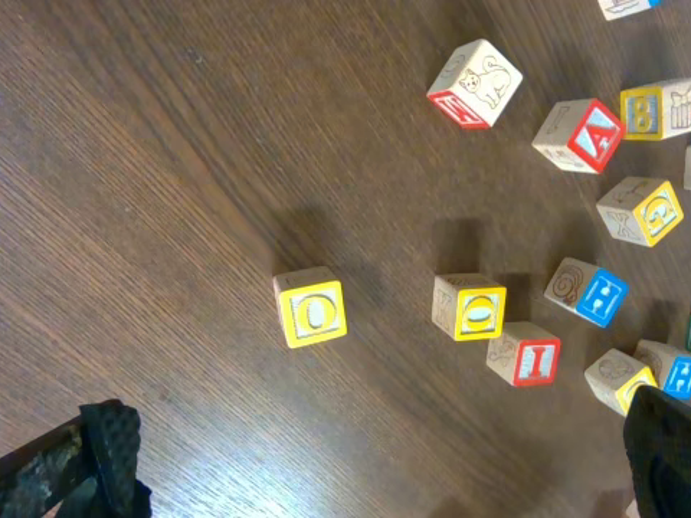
How far does the camera sit from the spot at pixel column 635, row 200? Answer in centimetres. Roughly is fine.
Answer: roughly 27 cm
Is the spot at pixel column 314, row 216 less than 11 cm from the camera? (yes/no)
Answer: no
quick check: the spot at pixel column 403, row 194 or the spot at pixel column 113, row 202 closer to cam?
Answer: the spot at pixel column 113, row 202
Give the depth of the spot at pixel column 0, row 100 relative to the camera. Answer in centimetres. Roughly is fine.
Answer: roughly 21 cm
Give the depth of the spot at pixel column 101, row 341 relative to the camera. Answer in centimetres. Roughly is fine.
Answer: roughly 24 cm
what is distance of the spot at pixel column 359, row 68 to the camera
Answer in centimetres. Roughly is fine.
Answer: roughly 24 cm
For the log: distance between the spot at pixel column 314, row 216 and the spot at pixel column 113, row 202? Answer in centimetres. Roughly is fine.
Answer: roughly 10 cm
